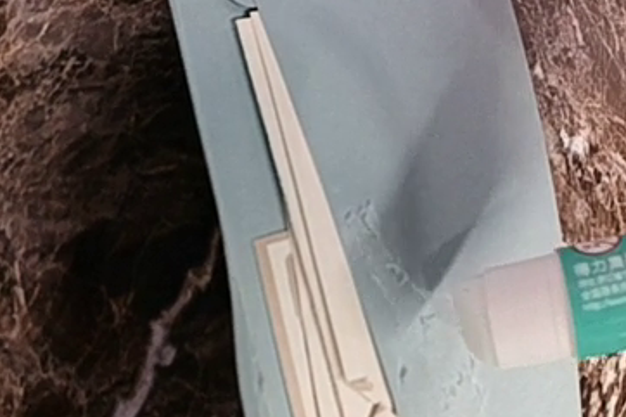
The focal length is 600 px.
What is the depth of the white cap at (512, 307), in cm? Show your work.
True size ≈ 1.9 cm
Endpoints: (504, 266), (524, 365)
Apparent size = √((524 − 504)² + (365 − 266)²) = 101 px
Depth = focal length × true size ÷ apparent size = 600 × 1.9 ÷ 101 = 11.3 cm
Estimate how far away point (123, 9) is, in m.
0.115
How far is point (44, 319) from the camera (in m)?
0.107
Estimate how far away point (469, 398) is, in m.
0.154
